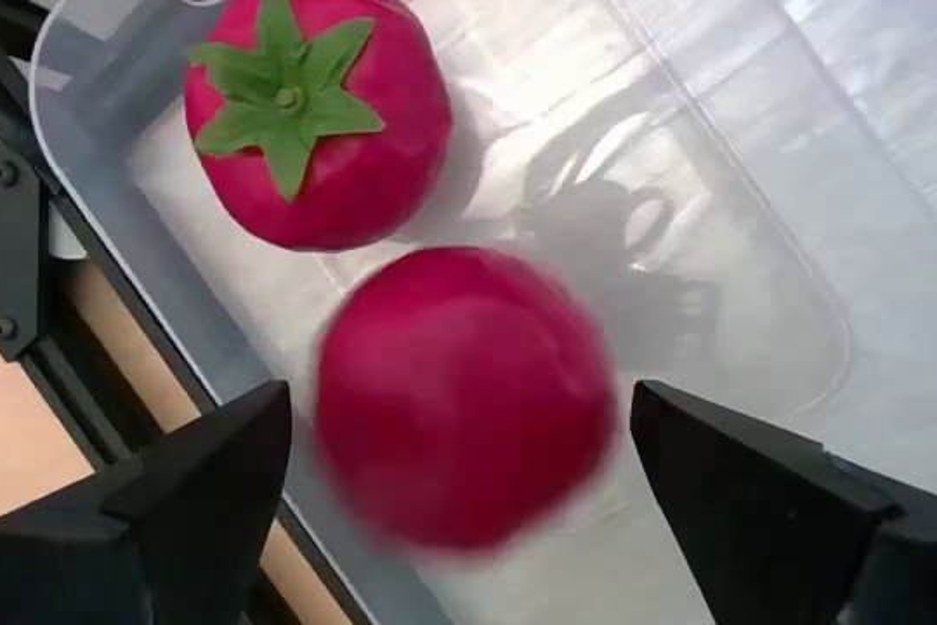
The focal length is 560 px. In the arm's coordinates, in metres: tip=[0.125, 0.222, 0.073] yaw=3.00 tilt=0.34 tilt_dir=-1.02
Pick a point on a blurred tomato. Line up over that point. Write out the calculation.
Blurred tomato: pixel (460, 398)
Going straight down, the gripper lands at: (472, 403)
Error right in the image ≈ -0.002 m
Error up in the image ≈ 0.001 m
Image right, in the arm's axes = (cos(yaw), sin(yaw)) = (cos(3.00), sin(3.00)) = (-0.990, 0.141)
Image up, in the arm's axes = (-sin(yaw), cos(yaw)) = (-0.141, -0.990)
Move = error right × image right + error up × image up = -0.002 × (-0.990, 0.141) + 0.001 × (-0.141, -0.990) = (0.002, -0.001) m
Target = tip + move = (0.125, 0.222) + (0.002, -0.001) = (0.127, 0.221) m
Length of the move = √(0.002² + (-0.001)²) = 0.002 m
Lined up to begin with (within 0.02 m)? 0.002 < 0.02, so yes
